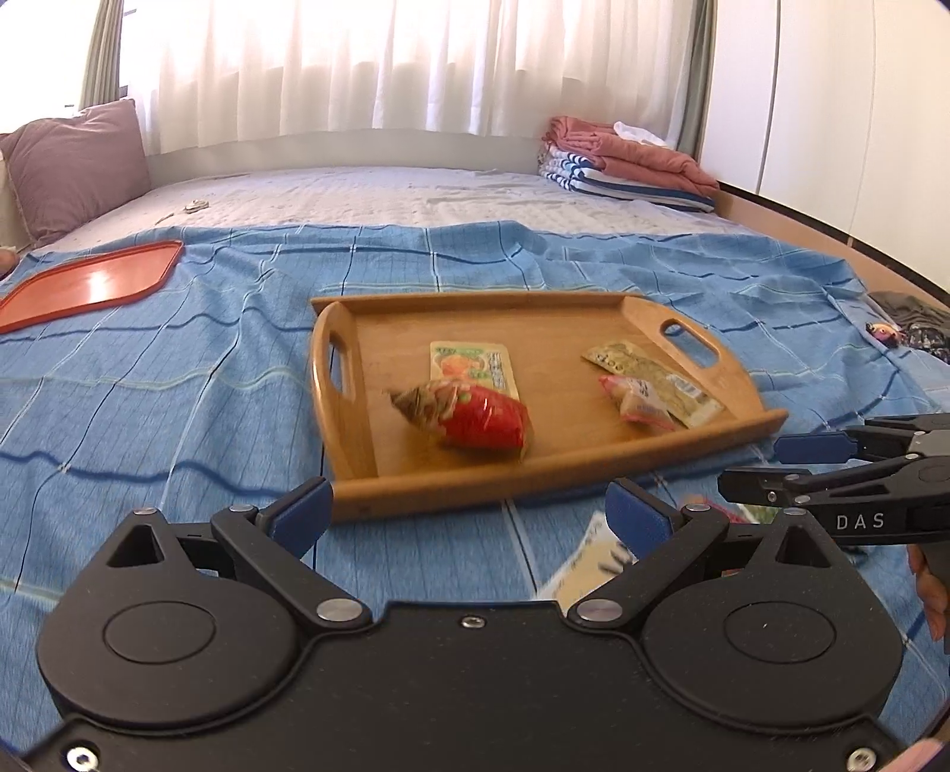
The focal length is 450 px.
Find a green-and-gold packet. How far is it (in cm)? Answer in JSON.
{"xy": [475, 366], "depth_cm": 35.0}
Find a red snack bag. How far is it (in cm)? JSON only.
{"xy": [481, 419], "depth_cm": 24.3}
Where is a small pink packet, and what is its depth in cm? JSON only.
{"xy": [636, 401], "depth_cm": 29.5}
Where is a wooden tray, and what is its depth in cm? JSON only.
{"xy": [570, 333], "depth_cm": 42.5}
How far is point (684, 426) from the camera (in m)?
0.314
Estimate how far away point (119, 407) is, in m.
0.264
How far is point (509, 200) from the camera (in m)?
1.053
